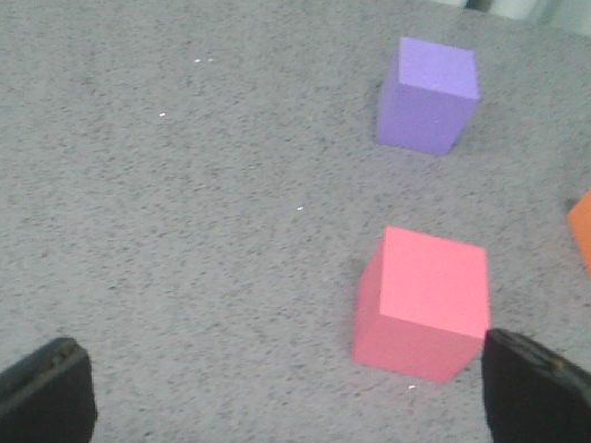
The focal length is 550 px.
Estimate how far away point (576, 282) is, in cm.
39.7
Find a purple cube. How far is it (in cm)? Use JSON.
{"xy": [429, 91], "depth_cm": 40.4}
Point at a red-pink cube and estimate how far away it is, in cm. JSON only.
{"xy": [422, 309], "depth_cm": 29.1}
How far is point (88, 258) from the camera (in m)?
0.345
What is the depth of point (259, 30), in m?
0.515
